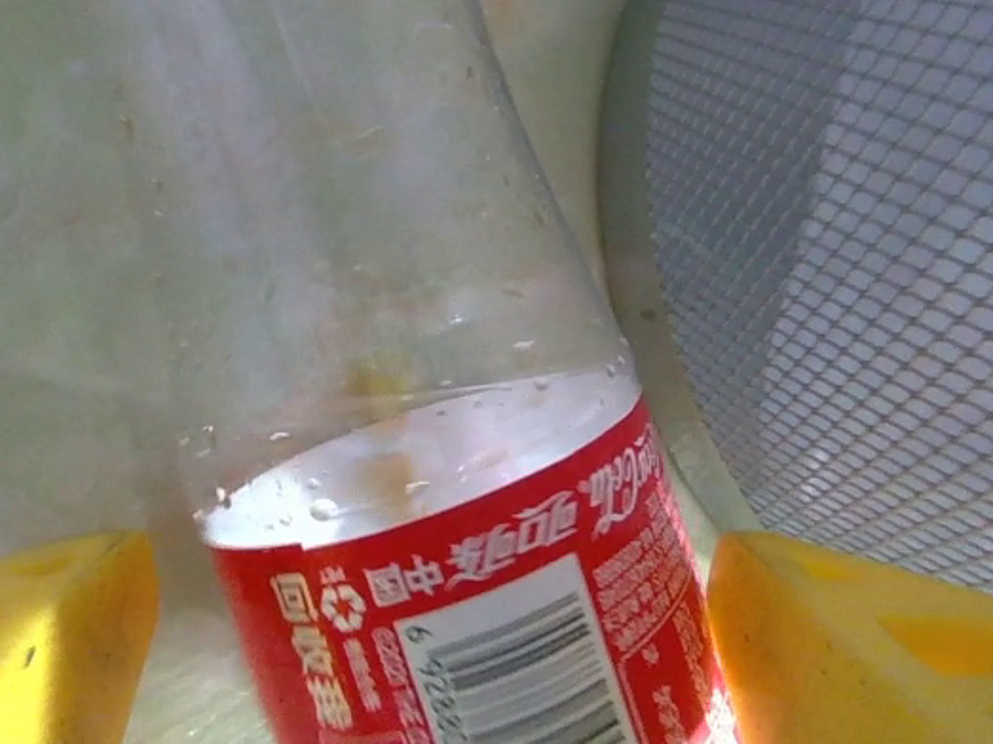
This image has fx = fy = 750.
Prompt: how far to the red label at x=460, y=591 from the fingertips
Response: 0.8 inches.

